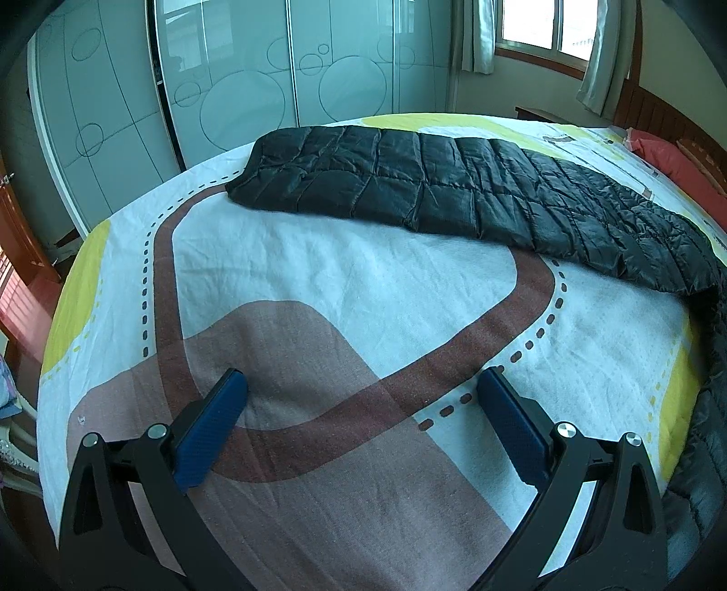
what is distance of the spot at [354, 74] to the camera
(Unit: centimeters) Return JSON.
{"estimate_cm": 142.1}
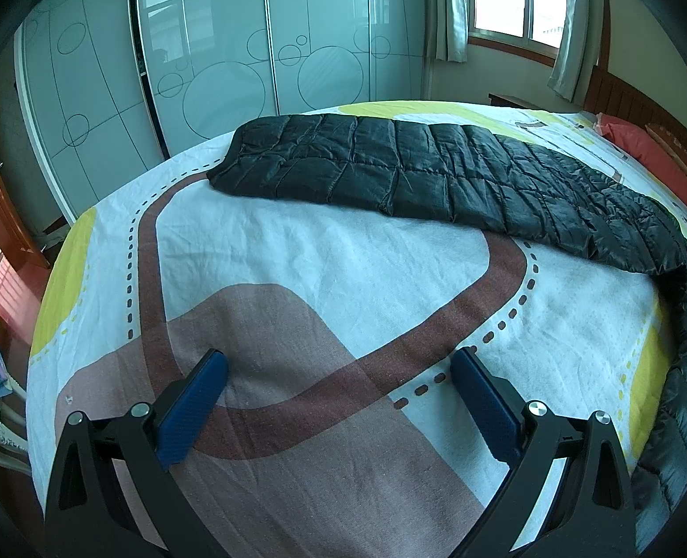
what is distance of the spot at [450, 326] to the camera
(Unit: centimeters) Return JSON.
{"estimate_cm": 11.9}
